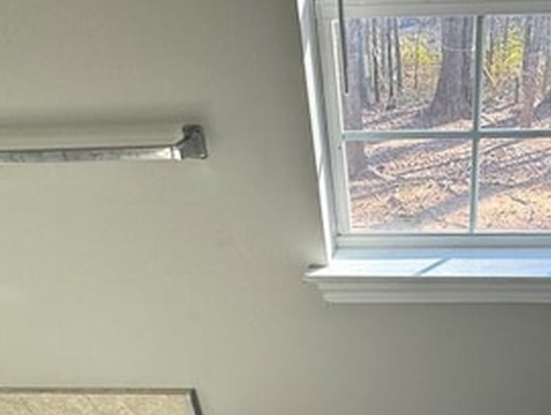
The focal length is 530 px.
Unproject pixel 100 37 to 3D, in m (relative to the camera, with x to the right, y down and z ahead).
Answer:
(-0.25, -0.25, 1.01)

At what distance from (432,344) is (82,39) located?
80 centimetres

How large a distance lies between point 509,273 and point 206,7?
2.20ft

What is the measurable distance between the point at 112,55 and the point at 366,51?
42 centimetres

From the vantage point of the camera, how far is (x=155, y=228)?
3.62 feet

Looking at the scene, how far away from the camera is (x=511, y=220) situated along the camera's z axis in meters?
1.04

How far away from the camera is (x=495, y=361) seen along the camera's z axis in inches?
39.7

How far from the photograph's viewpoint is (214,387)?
1.21 meters

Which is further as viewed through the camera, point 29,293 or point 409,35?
point 29,293

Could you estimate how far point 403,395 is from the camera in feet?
3.57

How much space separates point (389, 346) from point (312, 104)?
0.49 meters

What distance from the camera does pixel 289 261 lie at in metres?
1.06

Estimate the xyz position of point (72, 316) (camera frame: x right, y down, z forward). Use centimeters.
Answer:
(-40, 24, 123)

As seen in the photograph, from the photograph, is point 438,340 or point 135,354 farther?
point 135,354

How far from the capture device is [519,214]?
1.04 meters

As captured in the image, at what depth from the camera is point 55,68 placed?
1.04m

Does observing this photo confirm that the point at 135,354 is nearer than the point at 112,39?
No

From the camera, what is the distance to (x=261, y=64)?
95cm

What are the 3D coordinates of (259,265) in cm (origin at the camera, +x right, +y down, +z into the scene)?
(-2, 12, 107)

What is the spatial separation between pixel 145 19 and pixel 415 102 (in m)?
0.47
